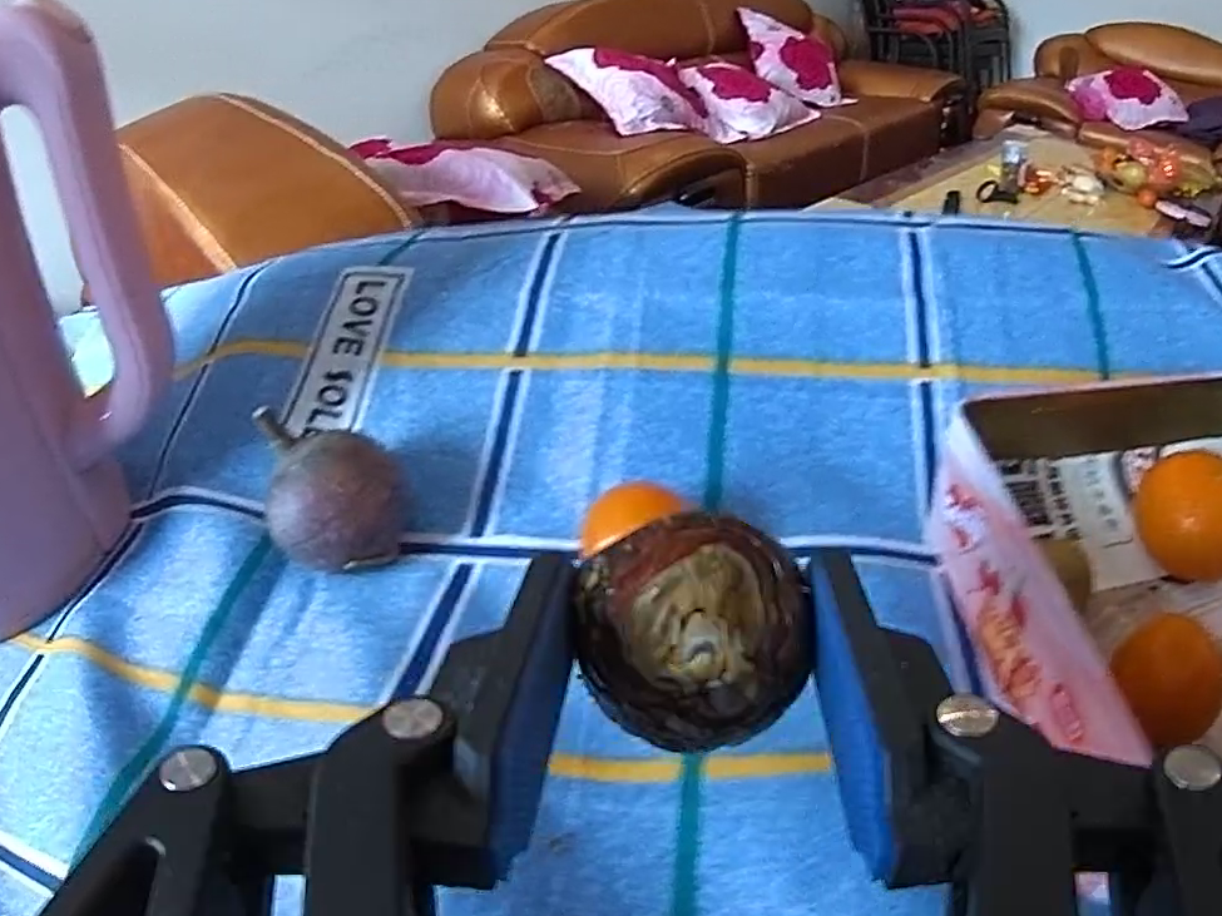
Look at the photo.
A shout from the camera bounces off each object. Which of the orange at pixel [1201, 508] or the dark fruit at pixel [693, 632] sends its echo back slower? the orange
Splitting the image with a vertical line between the dark fruit at pixel [693, 632] and the orange at pixel [1201, 508], is the dark fruit at pixel [693, 632] in the right or left part? left
Suppose the dark fruit at pixel [693, 632] and the orange at pixel [1201, 508] were aligned directly in front of the lens, one behind the other. Which would be hidden, the orange at pixel [1201, 508] or the dark fruit at pixel [693, 632]? the orange
Suppose this picture is shown in a mirrored, selfie-style preview. Does the dark fruit at pixel [693, 632] appear on the left or right side of the orange at pixel [1201, 508]? right
